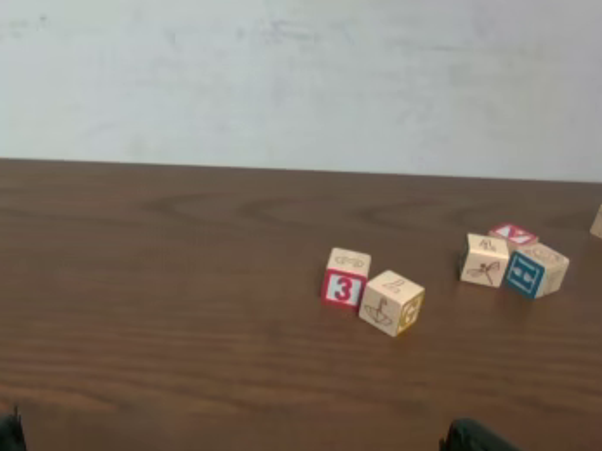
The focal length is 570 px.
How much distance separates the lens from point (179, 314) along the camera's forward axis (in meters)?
0.376

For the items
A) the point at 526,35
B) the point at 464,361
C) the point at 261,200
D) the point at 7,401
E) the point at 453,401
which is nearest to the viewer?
the point at 7,401

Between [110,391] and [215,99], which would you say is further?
[215,99]

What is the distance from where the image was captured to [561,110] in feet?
2.047

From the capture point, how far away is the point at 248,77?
0.556 m

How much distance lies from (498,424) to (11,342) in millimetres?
295

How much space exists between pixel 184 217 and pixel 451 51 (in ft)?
1.015

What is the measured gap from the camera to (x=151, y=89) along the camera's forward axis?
546 mm

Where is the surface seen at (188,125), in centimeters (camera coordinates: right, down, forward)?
(-11.6, -10.1, 56.8)

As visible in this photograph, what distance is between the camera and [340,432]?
310 millimetres

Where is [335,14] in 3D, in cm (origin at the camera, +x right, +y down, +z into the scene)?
(3.0, -19.8, 54.3)

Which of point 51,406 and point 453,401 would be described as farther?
point 453,401

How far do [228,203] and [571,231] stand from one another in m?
0.323

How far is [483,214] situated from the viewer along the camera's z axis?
0.567m

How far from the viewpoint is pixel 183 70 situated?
0.542 meters

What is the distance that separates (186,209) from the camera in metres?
0.507

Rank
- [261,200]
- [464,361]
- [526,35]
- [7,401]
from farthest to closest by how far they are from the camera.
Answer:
1. [526,35]
2. [261,200]
3. [464,361]
4. [7,401]

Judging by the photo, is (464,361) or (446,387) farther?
(464,361)

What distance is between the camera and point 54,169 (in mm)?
546

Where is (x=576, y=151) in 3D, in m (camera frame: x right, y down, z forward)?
(0.295, -0.079, 0.650)

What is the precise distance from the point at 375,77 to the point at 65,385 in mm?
415

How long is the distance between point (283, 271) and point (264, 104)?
20.6cm

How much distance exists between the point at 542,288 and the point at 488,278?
0.038 m
